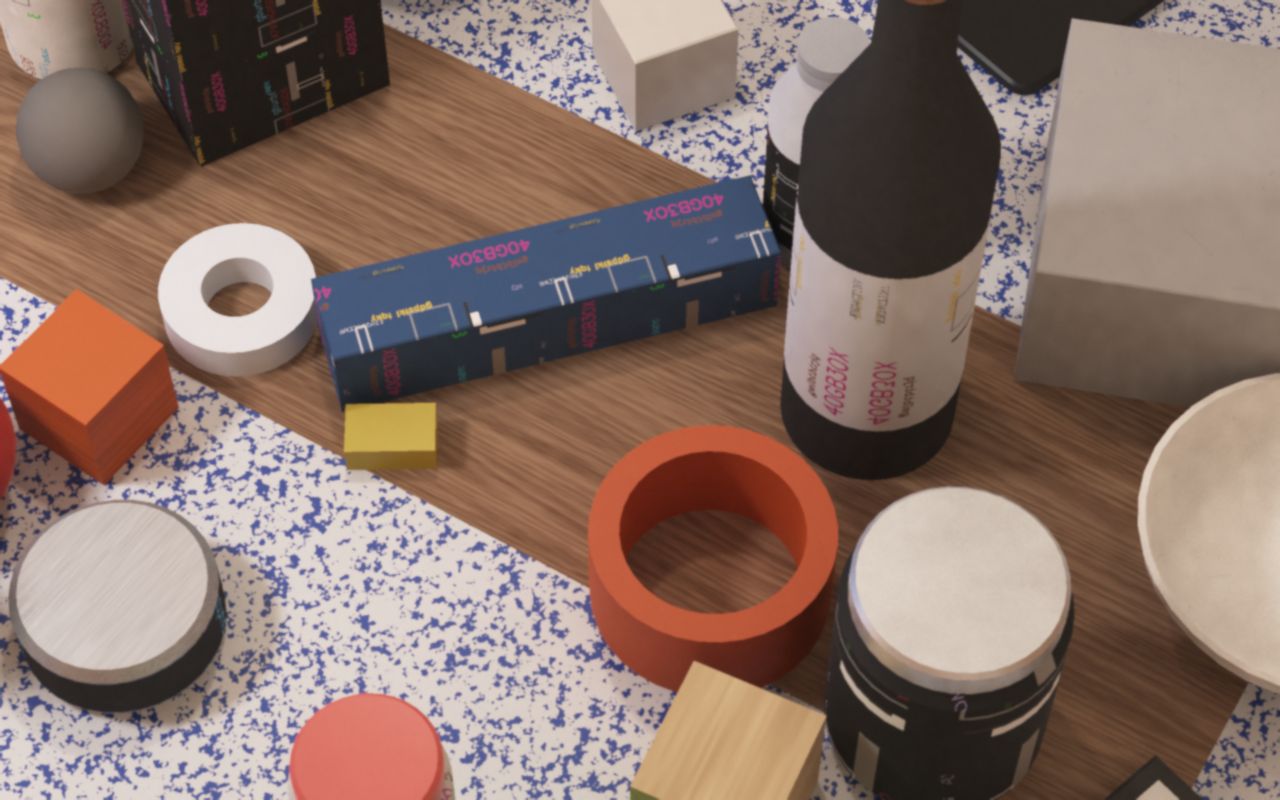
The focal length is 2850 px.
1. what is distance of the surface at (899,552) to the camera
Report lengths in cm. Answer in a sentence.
Measured from the camera, the surface at (899,552) is 106.5 cm away.
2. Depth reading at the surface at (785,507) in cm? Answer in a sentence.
From the lens, the surface at (785,507) is about 117.7 cm away.
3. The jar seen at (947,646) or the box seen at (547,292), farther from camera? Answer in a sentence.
Of the jar seen at (947,646) and the box seen at (547,292), the one sitting further away is the box.
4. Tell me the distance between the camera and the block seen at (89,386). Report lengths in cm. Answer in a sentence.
Measured from the camera, the block seen at (89,386) is 118.5 cm away.
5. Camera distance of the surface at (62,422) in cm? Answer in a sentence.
In camera coordinates, the surface at (62,422) has a depth of 119.1 cm.
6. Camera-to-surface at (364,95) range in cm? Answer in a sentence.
In camera coordinates, the surface at (364,95) has a depth of 132.9 cm.
